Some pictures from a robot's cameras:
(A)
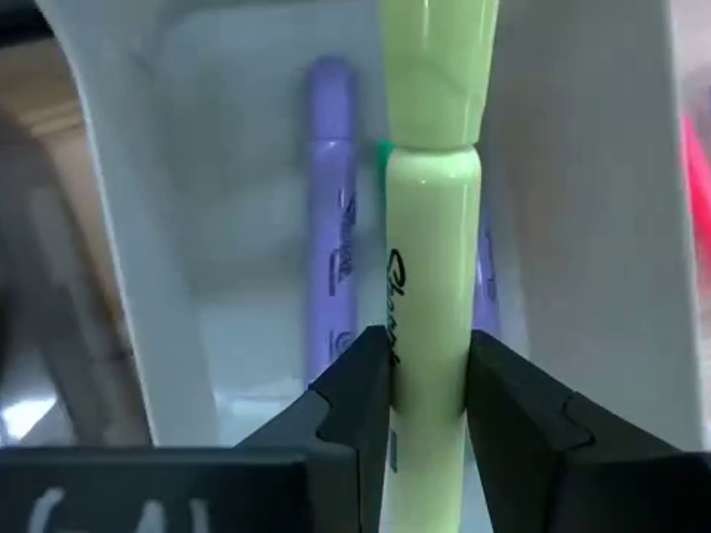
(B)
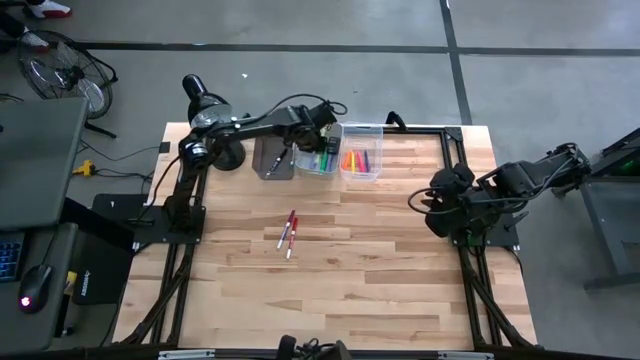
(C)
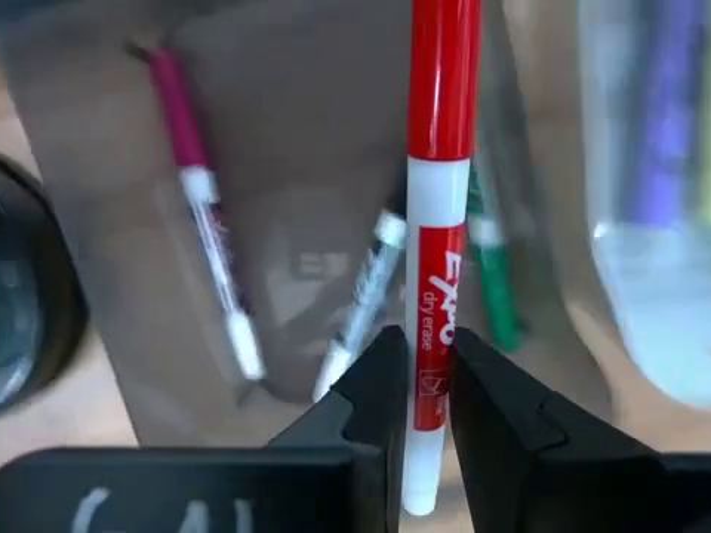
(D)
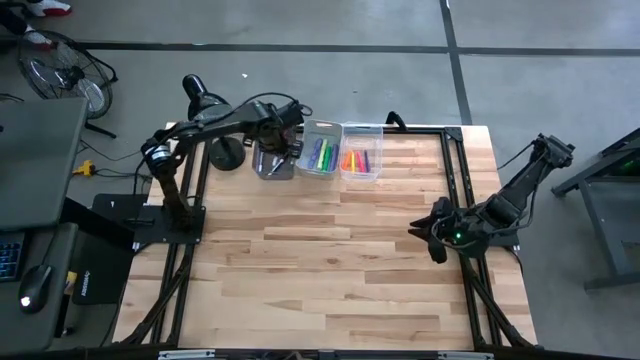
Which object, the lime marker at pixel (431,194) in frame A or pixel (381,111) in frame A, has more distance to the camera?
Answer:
pixel (381,111) in frame A
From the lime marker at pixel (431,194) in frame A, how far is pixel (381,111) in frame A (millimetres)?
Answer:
103
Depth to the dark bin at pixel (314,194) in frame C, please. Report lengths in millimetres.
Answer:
203
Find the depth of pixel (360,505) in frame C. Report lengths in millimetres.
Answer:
37
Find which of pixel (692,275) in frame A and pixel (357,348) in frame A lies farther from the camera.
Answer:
pixel (692,275) in frame A
